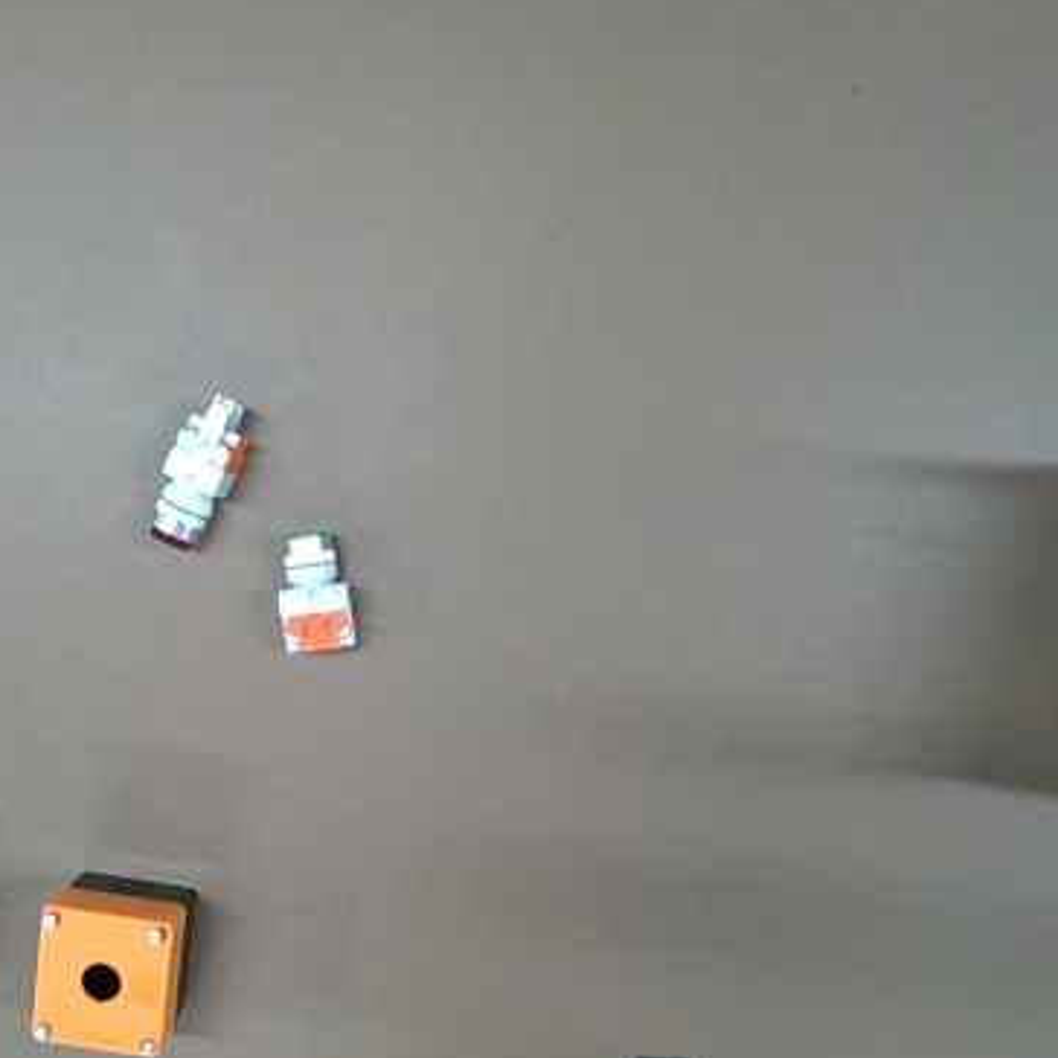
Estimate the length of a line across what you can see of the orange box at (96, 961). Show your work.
Actual size ≈ 7.8 cm
Edges: (40, 954), (184, 973)
Apparent size = √((184 - 40)² + (973 - 954)²) = 145 px
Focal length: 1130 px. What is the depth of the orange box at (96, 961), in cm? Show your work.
Depth = focal length · actual size / apparent size = 1130 · 7.8 / 145 = 60.8 cm
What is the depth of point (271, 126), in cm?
59.4
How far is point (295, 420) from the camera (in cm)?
61.5
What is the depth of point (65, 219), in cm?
60.6
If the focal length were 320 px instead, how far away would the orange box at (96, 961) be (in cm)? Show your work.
Depth = focal length · actual size / apparent size = 320 · 7.8 / 145 = 17.2 cm
